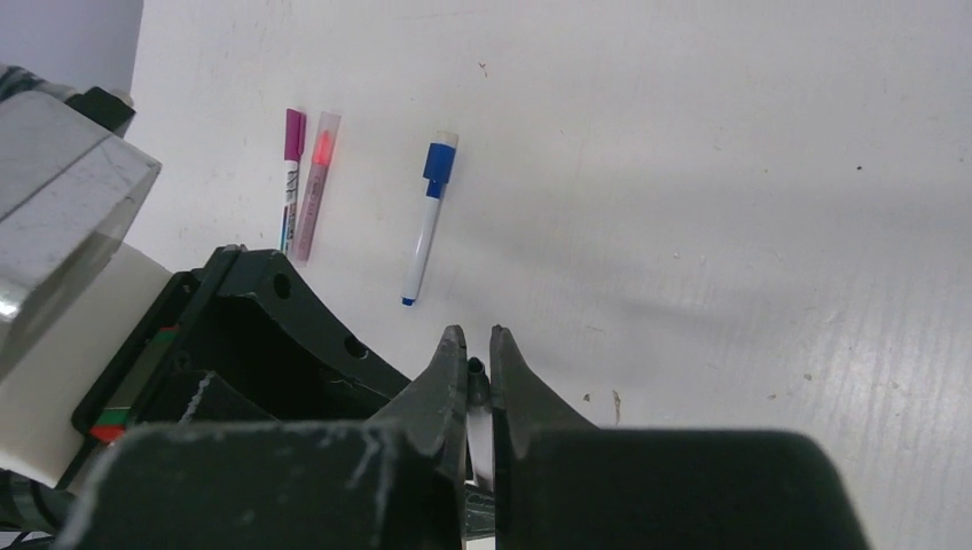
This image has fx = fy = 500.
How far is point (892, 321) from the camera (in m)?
0.197
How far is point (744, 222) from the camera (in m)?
0.227
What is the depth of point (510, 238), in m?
0.290
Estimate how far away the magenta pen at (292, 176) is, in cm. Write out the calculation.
True size ≈ 10.8 cm
Opposite edges: (289, 248), (296, 111)
Size in pixels = √((296 − 289)² + (248 − 111)²) = 137 px
Distance from the camera = focal length × true size ÷ size in pixels = 500 × 10.8 ÷ 137 = 39.4 cm
